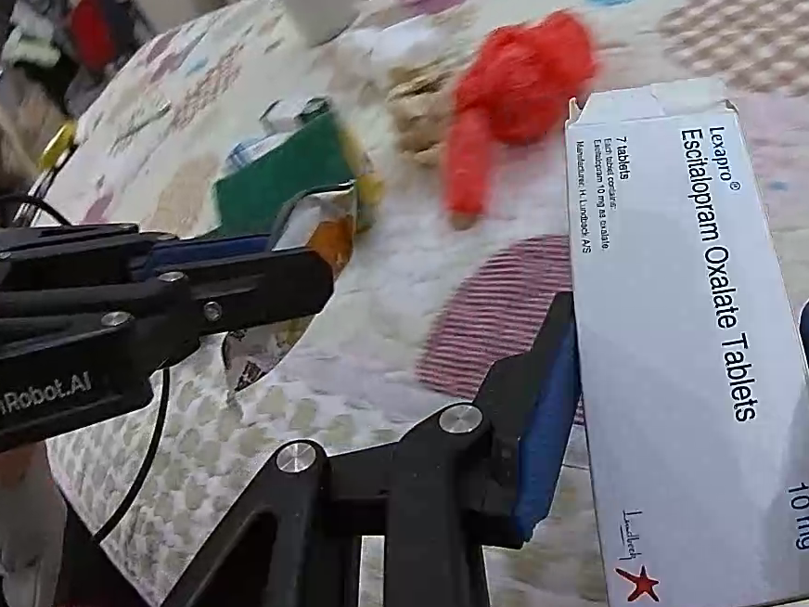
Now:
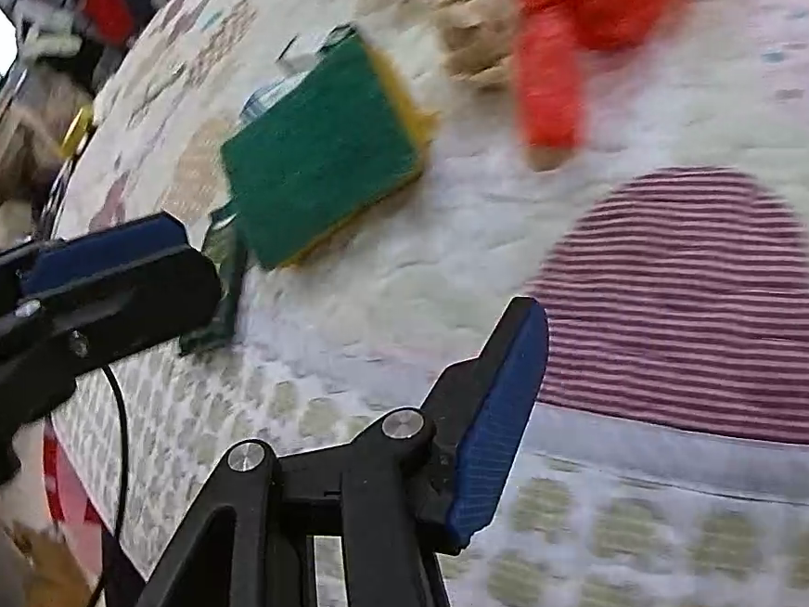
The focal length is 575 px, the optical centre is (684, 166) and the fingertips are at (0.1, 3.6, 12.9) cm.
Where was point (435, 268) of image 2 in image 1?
[374, 295]
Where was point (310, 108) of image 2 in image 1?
[288, 166]
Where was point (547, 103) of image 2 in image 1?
[464, 181]
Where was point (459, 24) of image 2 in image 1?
[407, 114]
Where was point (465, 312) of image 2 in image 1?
[393, 327]
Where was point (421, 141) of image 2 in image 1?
[371, 201]
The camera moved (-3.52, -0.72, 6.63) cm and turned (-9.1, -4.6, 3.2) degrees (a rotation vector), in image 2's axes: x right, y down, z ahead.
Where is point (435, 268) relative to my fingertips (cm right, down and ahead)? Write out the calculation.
Same point in image 1: (374, 295)
Lens distortion: too large to triangulate
Depth ≈ 19.6 cm
Right of the camera ≈ -9.2 cm
Down from the camera ≈ 3.7 cm
Offset = (right, down, depth) - fingertips = (-9.2, 3.7, 19.6) - (0.1, 3.6, 12.9) = (-9.3, 0.1, 6.7) cm
Between the fingers? no
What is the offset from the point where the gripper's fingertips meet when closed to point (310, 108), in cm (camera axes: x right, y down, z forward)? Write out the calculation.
Same point in image 1: (288, 166)
Lens distortion: too large to triangulate
Depth ≈ 20.4 cm
Right of the camera ≈ -15.8 cm
Down from the camera ≈ -2.5 cm
Offset = (right, down, depth) - fingertips = (-15.8, -2.5, 20.4) - (0.1, 3.6, 12.9) = (-15.9, -6.1, 7.5) cm
Between the fingers? no
